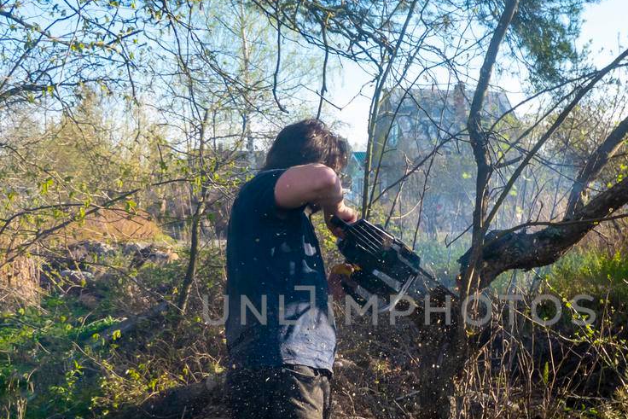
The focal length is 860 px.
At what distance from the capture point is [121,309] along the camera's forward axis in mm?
7708

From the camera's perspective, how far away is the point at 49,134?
441 cm

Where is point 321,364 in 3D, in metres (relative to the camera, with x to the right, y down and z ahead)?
(0.03, 0.54, 2.98)

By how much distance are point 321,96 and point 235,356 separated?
5.91 feet

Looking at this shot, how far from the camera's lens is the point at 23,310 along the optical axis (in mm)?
7013

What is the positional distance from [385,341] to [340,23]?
1745mm

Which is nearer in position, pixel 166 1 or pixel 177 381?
pixel 166 1

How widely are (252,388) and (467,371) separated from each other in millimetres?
946

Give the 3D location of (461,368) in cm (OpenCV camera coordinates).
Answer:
(58, 62, 328)

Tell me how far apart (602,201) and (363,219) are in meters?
0.94

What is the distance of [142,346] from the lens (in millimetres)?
6439

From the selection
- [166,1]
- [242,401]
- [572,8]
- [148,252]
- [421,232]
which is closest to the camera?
[242,401]

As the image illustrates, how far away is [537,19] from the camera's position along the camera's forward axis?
190 inches

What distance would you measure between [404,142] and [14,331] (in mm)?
3755

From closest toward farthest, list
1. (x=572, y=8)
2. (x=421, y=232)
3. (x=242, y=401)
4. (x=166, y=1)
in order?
(x=242, y=401) < (x=166, y=1) < (x=572, y=8) < (x=421, y=232)

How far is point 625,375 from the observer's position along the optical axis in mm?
4261

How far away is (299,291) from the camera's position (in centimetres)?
302

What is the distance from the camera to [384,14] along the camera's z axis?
14.7 feet

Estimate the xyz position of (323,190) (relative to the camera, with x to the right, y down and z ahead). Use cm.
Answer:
(4, -6, 304)

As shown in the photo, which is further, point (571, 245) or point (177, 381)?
point (177, 381)

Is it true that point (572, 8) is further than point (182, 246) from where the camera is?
No

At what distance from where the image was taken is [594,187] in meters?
4.12

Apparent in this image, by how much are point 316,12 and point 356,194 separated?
61.0 inches
